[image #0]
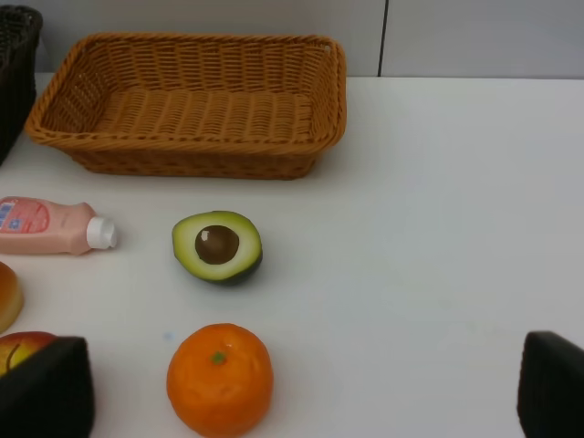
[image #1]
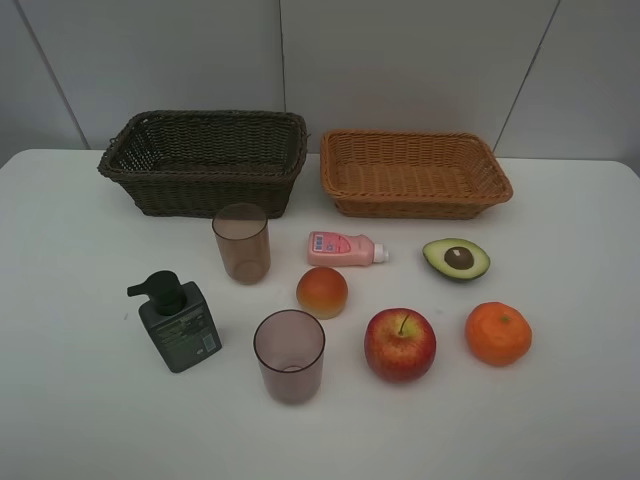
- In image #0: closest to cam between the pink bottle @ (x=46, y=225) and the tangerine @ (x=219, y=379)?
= tangerine
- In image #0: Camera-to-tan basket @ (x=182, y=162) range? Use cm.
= 52.0
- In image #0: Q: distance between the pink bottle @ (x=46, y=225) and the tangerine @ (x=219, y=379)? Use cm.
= 22.8
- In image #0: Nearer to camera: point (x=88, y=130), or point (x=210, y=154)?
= point (x=210, y=154)
